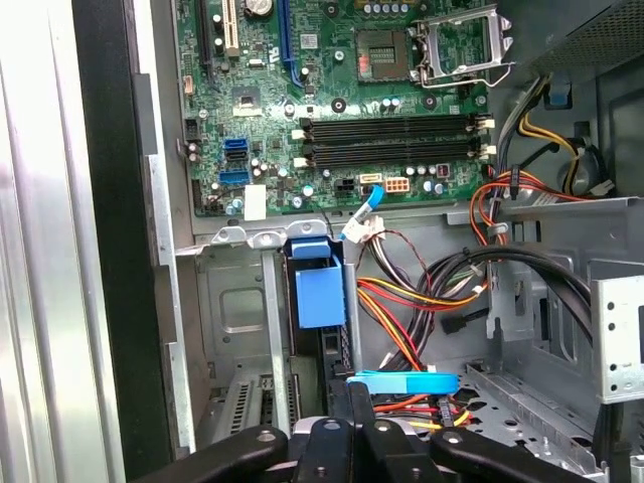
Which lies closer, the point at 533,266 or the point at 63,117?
the point at 63,117

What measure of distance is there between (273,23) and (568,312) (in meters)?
0.304

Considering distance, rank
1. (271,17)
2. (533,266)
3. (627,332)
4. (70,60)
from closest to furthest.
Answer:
(70,60) < (627,332) < (533,266) < (271,17)

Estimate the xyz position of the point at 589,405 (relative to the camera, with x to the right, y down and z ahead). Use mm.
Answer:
(168, 100, 248)

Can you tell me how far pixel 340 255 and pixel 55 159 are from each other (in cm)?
12.4

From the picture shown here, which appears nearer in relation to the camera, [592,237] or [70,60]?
[70,60]

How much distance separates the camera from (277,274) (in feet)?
0.603

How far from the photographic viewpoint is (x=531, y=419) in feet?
0.827

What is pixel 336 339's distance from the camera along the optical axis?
18.6 cm

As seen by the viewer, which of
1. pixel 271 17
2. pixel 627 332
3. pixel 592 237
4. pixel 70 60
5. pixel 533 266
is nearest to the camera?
pixel 70 60

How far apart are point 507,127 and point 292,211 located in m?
0.191

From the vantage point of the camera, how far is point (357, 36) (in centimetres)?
31.7

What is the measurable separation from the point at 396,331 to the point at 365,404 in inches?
5.56

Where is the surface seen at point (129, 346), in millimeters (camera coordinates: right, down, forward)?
(-76, 39, 156)

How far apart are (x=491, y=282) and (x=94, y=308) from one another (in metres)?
0.254

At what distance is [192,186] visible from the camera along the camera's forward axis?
306 millimetres

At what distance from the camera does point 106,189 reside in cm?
15.3

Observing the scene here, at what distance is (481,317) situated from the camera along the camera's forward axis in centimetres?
35.4

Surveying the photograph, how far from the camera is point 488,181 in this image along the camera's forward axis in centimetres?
33.3

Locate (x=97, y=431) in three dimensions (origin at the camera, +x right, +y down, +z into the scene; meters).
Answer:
(-0.091, 0.075, 0.160)

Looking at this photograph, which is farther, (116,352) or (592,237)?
(592,237)

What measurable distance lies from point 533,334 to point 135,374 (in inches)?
10.79

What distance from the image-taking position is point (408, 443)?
0.099 metres
